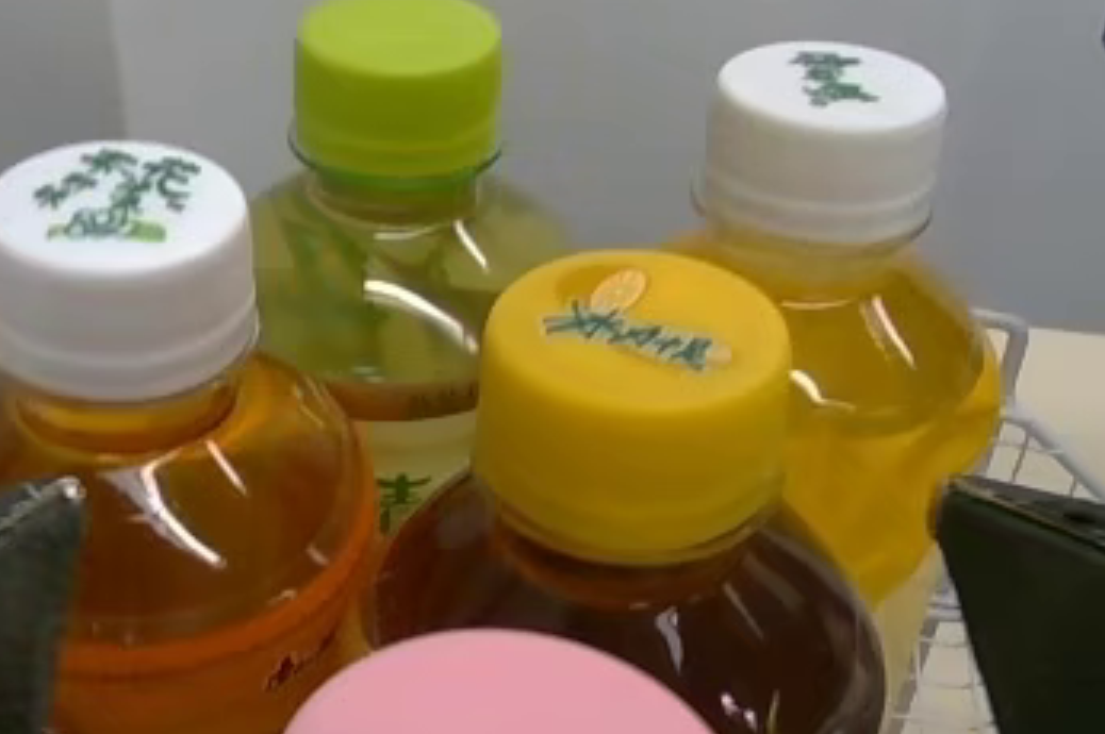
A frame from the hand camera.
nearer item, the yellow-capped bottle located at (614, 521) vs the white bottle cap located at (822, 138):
yellow-capped bottle
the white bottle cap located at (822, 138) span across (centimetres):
2.8
